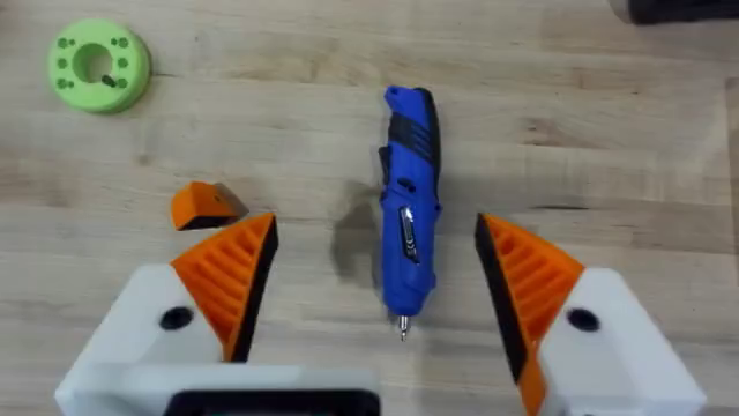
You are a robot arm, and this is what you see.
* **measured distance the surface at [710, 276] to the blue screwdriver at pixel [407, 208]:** 30.4 cm
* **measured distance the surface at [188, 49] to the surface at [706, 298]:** 55.6 cm
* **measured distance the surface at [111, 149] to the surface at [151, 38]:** 11.6 cm
